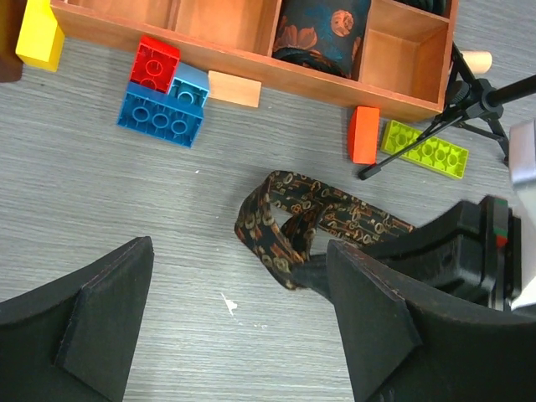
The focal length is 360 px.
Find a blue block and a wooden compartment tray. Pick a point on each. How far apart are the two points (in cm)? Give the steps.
Blue block: pixel (159, 116), depth ~ 29.9 cm
Wooden compartment tray: pixel (221, 31), depth ~ 34.0 cm
Offset in the image plane ~ 10.3 cm
Depth offset = 34.0 - 29.9 = 4.1 cm
Distance = sqrt(offset in the image plane**2 + depth offset**2) = sqrt(10.3**2 + 4.1**2) = 11.1 cm
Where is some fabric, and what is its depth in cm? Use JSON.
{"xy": [322, 207], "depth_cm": 34.1}
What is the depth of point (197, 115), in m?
0.29
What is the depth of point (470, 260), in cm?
16.7
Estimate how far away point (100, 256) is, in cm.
31.5
